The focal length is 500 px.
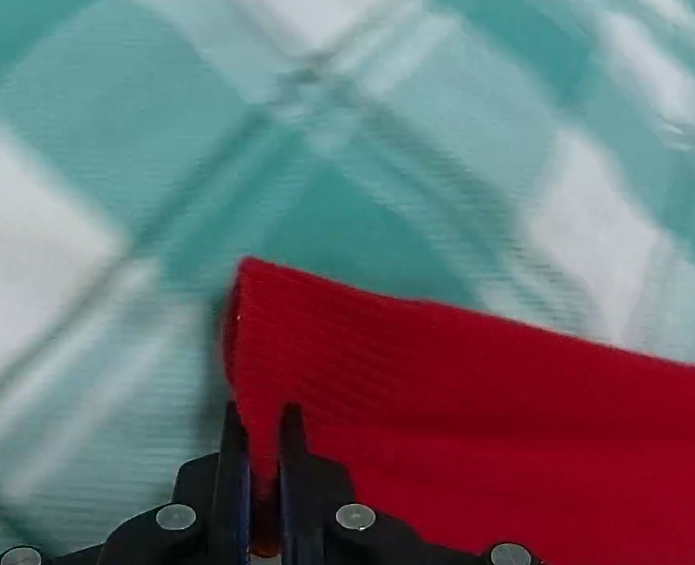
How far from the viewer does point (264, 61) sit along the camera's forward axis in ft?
0.482

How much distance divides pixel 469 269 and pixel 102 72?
0.409 ft

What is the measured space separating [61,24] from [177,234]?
0.287 feet

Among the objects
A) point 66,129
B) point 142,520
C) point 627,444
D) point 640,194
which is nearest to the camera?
point 142,520

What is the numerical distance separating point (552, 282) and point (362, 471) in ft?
0.294

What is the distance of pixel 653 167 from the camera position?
0.666ft

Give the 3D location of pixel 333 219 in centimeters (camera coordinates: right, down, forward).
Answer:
(-0.4, -1.7, 13.7)

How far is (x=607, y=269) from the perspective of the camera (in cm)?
17.1

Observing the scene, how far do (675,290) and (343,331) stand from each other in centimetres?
15.6

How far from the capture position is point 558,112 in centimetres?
18.8

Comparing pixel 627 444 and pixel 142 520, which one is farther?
pixel 627 444

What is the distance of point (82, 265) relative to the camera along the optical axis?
0.359 ft

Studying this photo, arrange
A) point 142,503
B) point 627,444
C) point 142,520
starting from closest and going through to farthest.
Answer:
1. point 142,520
2. point 142,503
3. point 627,444

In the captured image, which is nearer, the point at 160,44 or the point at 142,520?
the point at 142,520

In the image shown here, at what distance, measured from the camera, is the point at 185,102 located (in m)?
0.134

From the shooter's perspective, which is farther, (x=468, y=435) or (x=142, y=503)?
(x=468, y=435)

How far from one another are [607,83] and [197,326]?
22.1 cm

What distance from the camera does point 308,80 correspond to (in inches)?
5.91

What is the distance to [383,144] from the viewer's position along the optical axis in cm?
15.1

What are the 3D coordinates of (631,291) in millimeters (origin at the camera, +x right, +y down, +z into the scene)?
(111, 3, 172)

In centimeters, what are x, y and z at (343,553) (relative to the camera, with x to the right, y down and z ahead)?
(0.1, 4.3, 7.2)

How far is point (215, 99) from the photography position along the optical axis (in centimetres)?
13.7

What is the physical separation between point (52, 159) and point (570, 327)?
166 mm
